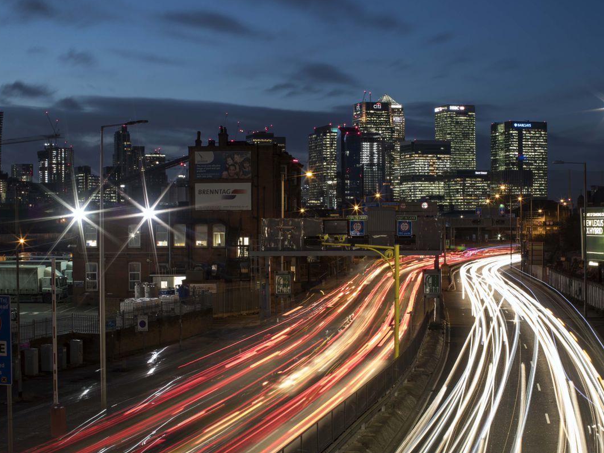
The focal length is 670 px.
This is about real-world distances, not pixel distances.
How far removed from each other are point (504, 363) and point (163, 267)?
40.8 meters

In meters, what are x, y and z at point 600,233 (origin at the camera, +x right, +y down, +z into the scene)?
(21.54, 0.53, 48.64)

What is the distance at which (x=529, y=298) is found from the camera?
60132 mm

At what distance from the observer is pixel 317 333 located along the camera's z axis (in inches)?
1675

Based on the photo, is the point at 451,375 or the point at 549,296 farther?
the point at 549,296

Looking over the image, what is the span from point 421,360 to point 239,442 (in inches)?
606

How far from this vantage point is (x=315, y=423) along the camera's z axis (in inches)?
650

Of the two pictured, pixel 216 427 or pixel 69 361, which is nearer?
pixel 216 427

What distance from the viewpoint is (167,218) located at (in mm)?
66790

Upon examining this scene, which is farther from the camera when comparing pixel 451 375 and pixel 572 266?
pixel 572 266

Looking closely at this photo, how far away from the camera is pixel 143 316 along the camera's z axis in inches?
1417

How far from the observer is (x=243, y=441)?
19507 millimetres

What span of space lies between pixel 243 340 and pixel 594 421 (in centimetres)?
2231

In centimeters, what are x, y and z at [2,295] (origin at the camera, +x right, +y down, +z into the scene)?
(-808, 187, 1816)

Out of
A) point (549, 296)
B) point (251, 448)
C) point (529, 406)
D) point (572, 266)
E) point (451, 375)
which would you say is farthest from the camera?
point (572, 266)

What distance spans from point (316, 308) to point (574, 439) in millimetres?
34493

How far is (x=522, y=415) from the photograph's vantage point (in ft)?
76.8

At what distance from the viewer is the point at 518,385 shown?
28.1 meters

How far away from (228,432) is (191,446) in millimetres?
1736

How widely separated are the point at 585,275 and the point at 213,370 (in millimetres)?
29840

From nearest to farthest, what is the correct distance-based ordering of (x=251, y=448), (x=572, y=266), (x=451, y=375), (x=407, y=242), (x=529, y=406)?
1. (x=251, y=448)
2. (x=529, y=406)
3. (x=451, y=375)
4. (x=407, y=242)
5. (x=572, y=266)

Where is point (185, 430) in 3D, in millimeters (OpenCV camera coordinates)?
(-3656, 6401, 21142)

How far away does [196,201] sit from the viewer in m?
71.5
